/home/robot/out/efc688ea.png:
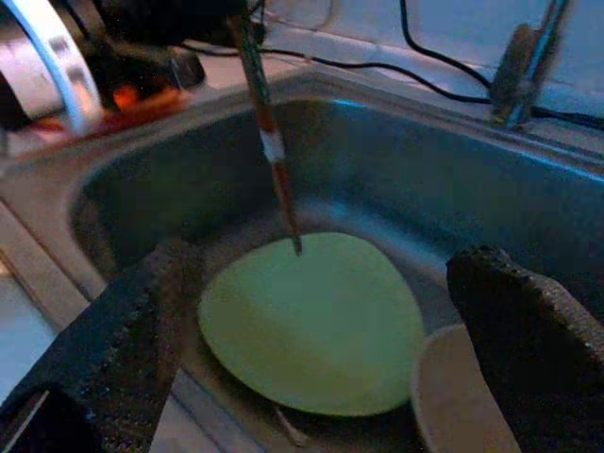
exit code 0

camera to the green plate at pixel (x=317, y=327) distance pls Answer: The distance between the lens and the green plate at pixel (x=317, y=327) is 375 mm.
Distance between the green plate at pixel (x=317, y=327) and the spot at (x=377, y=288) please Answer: The estimated distance from the spot at (x=377, y=288) to the green plate at pixel (x=317, y=327) is 86 mm.
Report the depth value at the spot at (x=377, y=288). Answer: From the lens, the spot at (x=377, y=288) is about 418 mm away.
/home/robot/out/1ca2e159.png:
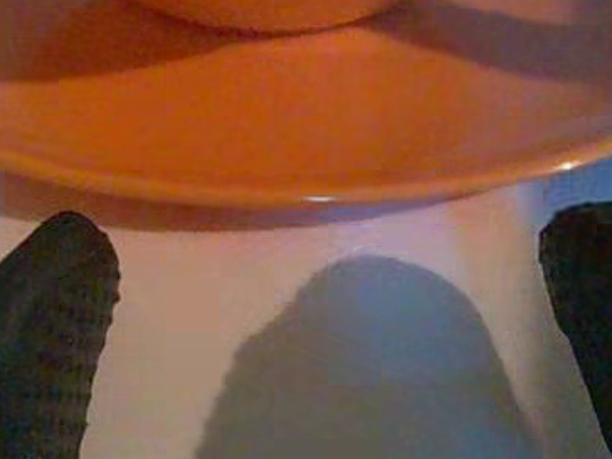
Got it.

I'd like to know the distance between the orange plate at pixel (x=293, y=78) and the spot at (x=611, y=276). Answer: The direct distance between the orange plate at pixel (x=293, y=78) and the spot at (x=611, y=276) works out to 81 mm.
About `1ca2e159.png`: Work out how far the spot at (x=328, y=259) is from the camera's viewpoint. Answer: The spot at (x=328, y=259) sits 117 mm from the camera.
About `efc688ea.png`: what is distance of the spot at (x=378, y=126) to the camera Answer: The depth of the spot at (x=378, y=126) is 442 mm.
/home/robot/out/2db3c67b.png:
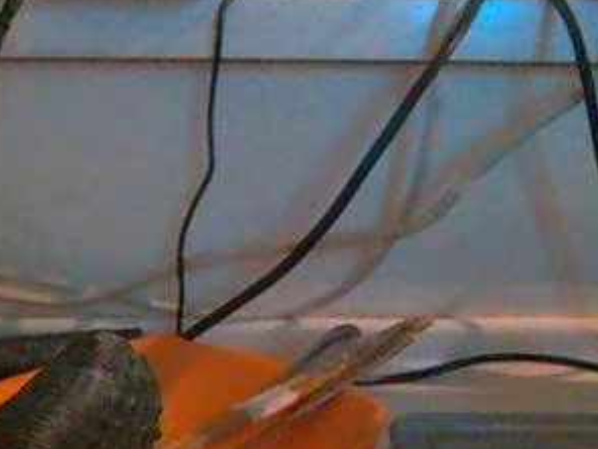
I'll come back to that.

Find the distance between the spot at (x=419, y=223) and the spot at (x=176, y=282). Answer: The actual distance between the spot at (x=419, y=223) and the spot at (x=176, y=282) is close to 152 mm.
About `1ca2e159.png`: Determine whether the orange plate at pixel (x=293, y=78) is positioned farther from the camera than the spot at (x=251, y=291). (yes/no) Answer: yes
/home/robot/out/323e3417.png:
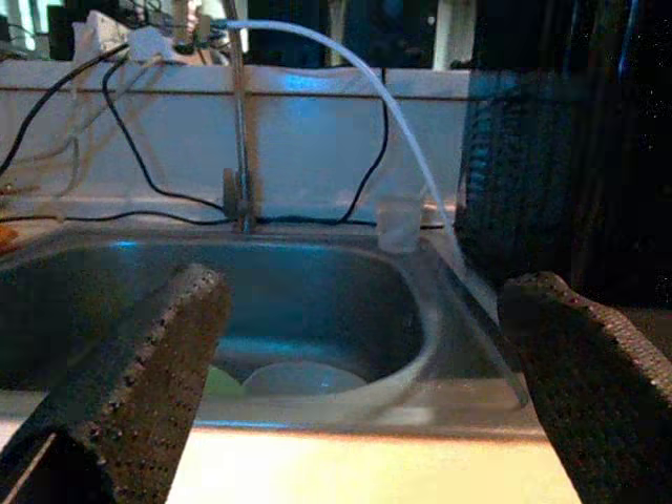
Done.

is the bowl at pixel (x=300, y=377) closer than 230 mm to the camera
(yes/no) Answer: no
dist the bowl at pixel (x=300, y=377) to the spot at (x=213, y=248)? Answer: Taking depth into account, the bowl at pixel (x=300, y=377) and the spot at (x=213, y=248) are 218 mm apart.
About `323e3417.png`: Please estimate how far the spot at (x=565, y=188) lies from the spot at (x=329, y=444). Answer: The direct distance between the spot at (x=565, y=188) and the spot at (x=329, y=444) works out to 236 mm.
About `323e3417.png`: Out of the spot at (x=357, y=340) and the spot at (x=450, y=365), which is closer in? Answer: Looking at the spot at (x=357, y=340) and the spot at (x=450, y=365), the camera sits closer to the spot at (x=450, y=365).
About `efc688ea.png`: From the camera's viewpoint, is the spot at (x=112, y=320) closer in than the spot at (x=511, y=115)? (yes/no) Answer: yes
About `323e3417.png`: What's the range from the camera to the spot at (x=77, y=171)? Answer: Relative to the camera, the spot at (x=77, y=171) sits at a depth of 658 mm.
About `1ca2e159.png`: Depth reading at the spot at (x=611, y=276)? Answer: The spot at (x=611, y=276) sits 86 mm from the camera.
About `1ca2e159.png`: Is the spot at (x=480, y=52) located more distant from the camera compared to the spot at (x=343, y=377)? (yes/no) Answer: yes
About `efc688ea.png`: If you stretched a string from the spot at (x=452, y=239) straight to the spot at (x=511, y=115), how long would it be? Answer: A string stretched from the spot at (x=452, y=239) to the spot at (x=511, y=115) would measure 145 mm.
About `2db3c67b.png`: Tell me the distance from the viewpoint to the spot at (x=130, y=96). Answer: Relative to the camera, the spot at (x=130, y=96) sits at a depth of 486 mm.
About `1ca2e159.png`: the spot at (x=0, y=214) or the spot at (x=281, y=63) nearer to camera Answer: The spot at (x=0, y=214) and the spot at (x=281, y=63) differ in depth, and the closer of them is the spot at (x=0, y=214).
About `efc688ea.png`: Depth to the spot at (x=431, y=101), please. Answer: The range from the camera to the spot at (x=431, y=101) is 450 mm.
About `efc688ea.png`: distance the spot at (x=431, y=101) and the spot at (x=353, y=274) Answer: The vector from the spot at (x=431, y=101) to the spot at (x=353, y=274) has a length of 226 mm.
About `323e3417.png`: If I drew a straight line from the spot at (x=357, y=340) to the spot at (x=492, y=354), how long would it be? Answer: Measured point to point, the spot at (x=357, y=340) and the spot at (x=492, y=354) are 279 mm apart.
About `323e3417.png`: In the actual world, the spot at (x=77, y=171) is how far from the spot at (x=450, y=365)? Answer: The straight-line distance between the spot at (x=77, y=171) and the spot at (x=450, y=365) is 636 mm.
